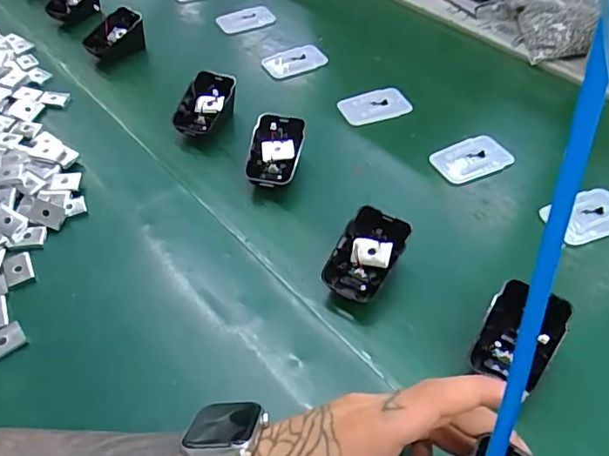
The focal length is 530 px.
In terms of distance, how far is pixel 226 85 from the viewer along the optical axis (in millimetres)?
506

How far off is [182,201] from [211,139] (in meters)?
0.087

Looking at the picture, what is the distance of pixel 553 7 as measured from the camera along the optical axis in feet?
1.975

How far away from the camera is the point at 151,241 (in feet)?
1.374

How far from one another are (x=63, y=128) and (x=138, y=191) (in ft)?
0.445

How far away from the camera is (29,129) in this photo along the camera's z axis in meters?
0.506

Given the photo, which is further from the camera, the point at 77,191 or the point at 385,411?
the point at 77,191

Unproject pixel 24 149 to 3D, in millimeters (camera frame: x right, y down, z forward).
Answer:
(-265, -75, 485)

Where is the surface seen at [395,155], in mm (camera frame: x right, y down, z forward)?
(84, -68, 501)

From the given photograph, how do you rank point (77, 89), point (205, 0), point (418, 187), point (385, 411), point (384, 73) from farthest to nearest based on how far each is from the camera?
point (205, 0), point (384, 73), point (77, 89), point (418, 187), point (385, 411)

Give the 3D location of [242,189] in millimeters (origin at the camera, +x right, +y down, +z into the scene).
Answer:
(-55, -34, 467)

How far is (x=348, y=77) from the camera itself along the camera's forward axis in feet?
1.994

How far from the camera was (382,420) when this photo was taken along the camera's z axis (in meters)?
0.243

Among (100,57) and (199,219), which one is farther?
(100,57)

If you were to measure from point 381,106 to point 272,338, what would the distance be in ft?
0.932

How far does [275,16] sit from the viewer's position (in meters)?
0.668

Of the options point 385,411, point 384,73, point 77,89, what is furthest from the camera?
point 384,73

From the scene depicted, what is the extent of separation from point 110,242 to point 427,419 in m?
0.286

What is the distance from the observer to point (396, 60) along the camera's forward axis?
62.8 cm

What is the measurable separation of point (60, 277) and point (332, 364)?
0.216m

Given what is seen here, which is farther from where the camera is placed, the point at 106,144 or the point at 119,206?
the point at 106,144

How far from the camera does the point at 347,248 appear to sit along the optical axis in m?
0.400

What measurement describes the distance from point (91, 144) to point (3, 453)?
337 millimetres
